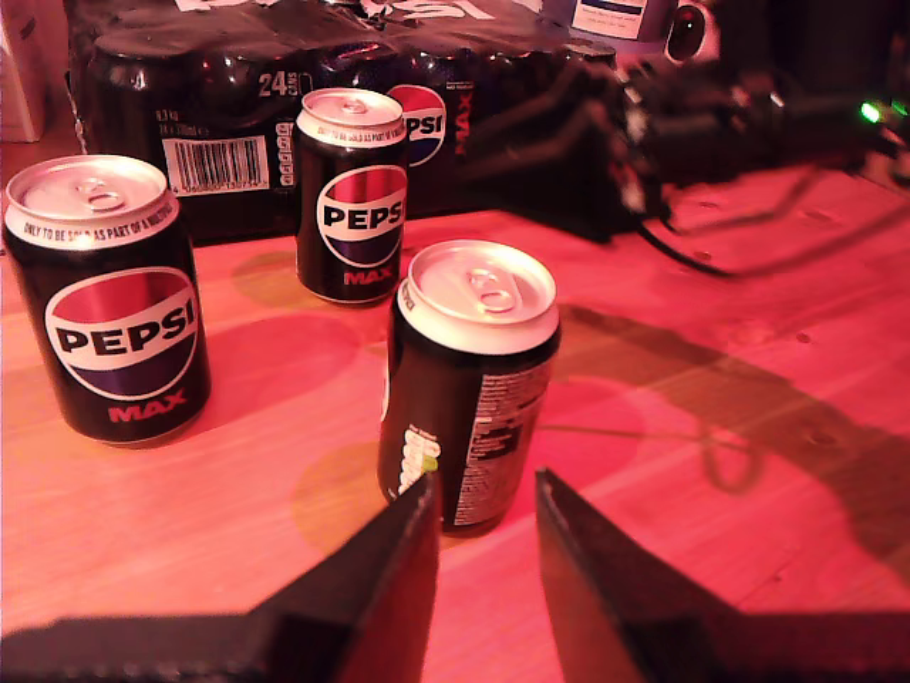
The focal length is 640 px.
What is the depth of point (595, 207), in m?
0.298
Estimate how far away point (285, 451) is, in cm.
30.4
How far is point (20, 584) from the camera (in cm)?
23.8
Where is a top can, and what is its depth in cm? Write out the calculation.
Location: (343, 117)
Edges: (299, 118), (403, 118)
Size in pixels = 403 - 299 = 104 px
Physical size ≈ 5.5 cm
Distance from the camera = focal length × physical size / size in pixels = 640 × 5.5 / 104 = 33.8 cm
